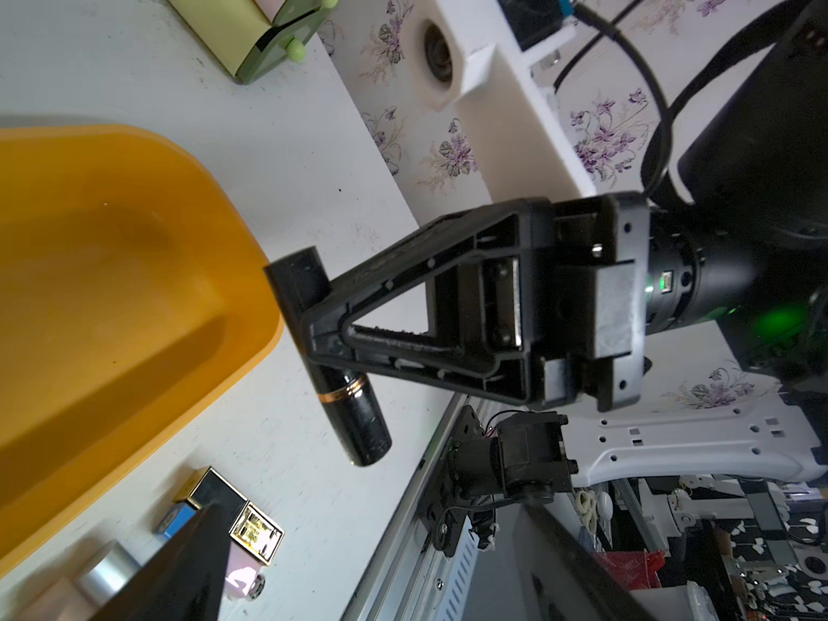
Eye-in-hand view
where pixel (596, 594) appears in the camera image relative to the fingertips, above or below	below
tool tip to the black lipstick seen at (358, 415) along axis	3.9 cm
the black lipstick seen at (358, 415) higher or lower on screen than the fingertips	higher
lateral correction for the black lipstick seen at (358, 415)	left: 1.0 cm
